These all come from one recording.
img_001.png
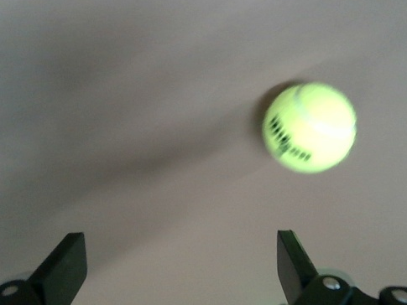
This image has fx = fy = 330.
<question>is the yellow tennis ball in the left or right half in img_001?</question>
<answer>Right</answer>
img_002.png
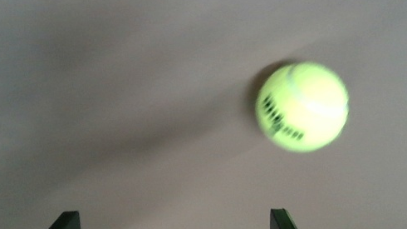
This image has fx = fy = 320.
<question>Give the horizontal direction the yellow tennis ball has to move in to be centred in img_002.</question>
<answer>Left</answer>
